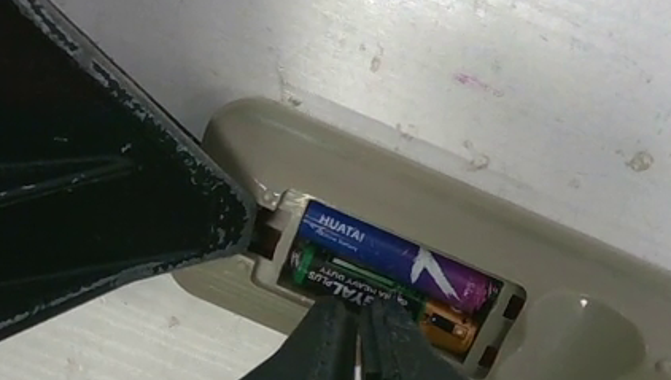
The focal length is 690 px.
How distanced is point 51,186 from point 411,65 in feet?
0.272

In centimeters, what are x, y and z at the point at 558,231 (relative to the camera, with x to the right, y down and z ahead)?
(4.9, 0.9, 14.9)

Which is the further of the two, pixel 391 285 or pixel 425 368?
pixel 391 285

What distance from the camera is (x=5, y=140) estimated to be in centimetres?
10.4

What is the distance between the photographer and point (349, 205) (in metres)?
0.147

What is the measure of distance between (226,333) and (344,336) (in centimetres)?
6.3

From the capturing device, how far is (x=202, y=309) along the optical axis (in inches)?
7.09

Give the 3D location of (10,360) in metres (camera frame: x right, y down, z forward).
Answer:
(-0.090, 0.047, 0.193)

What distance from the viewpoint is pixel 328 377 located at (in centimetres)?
9.9

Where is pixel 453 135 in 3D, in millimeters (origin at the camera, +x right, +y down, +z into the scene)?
(28, -12, 160)

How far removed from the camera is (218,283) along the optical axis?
156 mm

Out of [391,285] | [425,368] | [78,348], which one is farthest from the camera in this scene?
[78,348]

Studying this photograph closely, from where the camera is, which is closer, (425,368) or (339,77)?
(425,368)

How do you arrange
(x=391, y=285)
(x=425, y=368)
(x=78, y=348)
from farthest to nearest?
(x=78, y=348)
(x=391, y=285)
(x=425, y=368)

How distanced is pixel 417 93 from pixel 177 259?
6.6 cm

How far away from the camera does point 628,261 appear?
5.84 inches

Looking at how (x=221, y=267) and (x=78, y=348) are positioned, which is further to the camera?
(x=78, y=348)

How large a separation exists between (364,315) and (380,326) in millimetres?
21

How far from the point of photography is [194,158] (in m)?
0.129

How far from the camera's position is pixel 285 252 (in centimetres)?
15.1

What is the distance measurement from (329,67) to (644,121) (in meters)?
0.072

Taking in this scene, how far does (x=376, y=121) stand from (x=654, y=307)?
0.241ft

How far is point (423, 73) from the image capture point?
0.520 feet
